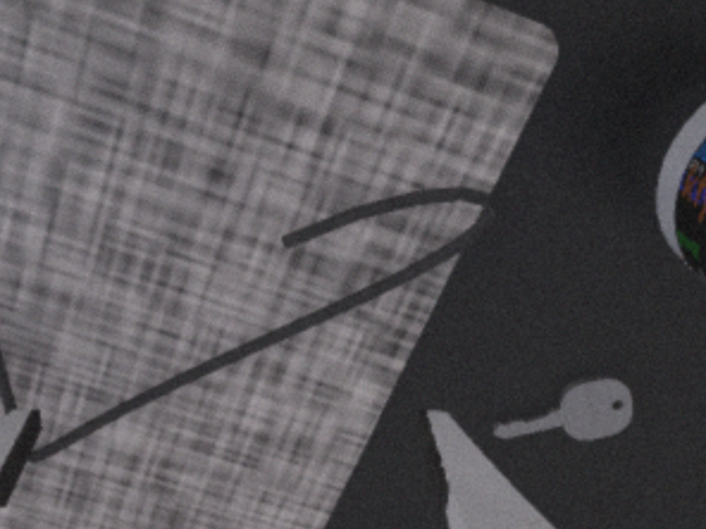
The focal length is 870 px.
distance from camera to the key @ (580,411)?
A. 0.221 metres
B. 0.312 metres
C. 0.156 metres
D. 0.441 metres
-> B.
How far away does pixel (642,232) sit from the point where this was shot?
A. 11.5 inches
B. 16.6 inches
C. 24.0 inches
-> A.
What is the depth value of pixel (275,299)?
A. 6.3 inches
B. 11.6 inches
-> B.
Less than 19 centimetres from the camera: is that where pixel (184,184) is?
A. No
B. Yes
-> A.
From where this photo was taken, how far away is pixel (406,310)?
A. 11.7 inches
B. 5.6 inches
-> A.
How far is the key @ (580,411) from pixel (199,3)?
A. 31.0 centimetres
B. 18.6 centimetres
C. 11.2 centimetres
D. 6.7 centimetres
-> B.
